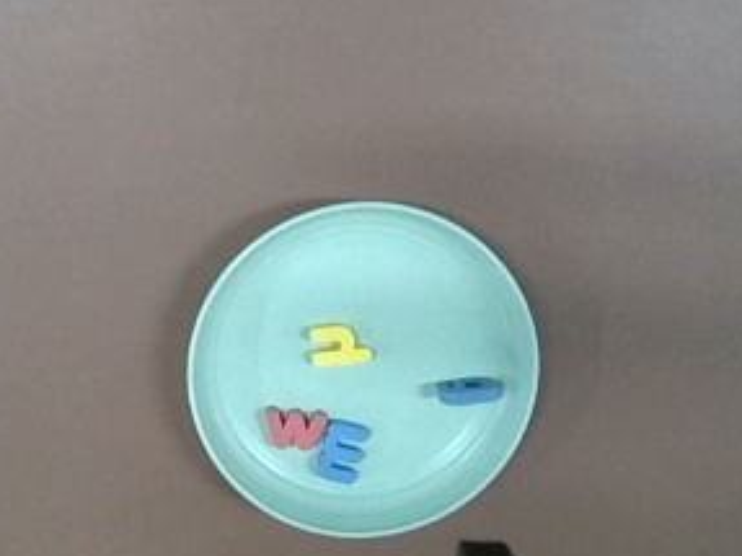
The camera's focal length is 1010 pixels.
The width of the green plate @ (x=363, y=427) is 198 millimetres.
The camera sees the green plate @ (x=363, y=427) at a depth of 593 millimetres.
